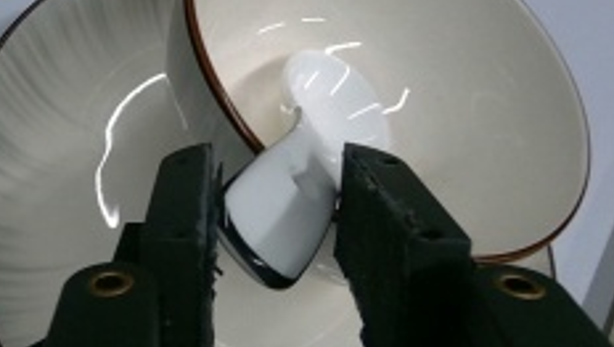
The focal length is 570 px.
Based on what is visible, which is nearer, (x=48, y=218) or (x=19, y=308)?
(x=19, y=308)

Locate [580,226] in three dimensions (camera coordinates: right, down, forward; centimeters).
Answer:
(11.7, 2.3, 26.8)

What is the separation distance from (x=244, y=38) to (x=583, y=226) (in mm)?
181

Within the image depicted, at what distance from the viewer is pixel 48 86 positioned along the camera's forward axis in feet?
0.515

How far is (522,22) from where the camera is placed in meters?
0.182

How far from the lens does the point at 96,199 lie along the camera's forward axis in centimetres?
16.0

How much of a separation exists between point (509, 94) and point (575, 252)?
109 mm

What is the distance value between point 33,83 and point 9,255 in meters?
0.050

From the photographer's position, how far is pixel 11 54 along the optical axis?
5.67 inches

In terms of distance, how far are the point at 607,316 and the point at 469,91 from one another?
121mm

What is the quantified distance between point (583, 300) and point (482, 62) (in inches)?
4.60

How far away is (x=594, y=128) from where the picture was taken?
310mm

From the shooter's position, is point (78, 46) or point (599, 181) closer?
point (78, 46)

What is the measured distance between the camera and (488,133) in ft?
0.593

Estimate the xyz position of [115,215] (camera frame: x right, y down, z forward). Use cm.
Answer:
(-5.6, 1.2, 16.1)

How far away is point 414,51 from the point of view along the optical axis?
0.190m

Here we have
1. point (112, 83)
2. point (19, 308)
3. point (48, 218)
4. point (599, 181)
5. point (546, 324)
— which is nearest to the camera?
point (546, 324)

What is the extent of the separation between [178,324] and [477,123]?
5.31 inches

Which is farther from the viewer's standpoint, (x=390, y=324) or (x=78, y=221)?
(x=78, y=221)

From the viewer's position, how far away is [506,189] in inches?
6.58

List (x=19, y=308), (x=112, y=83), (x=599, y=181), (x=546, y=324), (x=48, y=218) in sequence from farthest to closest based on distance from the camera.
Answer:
(x=599, y=181), (x=112, y=83), (x=48, y=218), (x=19, y=308), (x=546, y=324)

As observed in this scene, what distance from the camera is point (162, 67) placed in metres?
0.191

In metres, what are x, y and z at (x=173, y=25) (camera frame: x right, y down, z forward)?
(-0.031, -0.034, 0.128)
